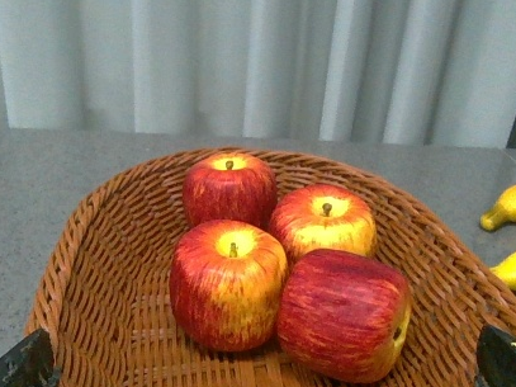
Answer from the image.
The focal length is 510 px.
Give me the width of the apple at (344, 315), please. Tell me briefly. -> Something like 7 centimeters.
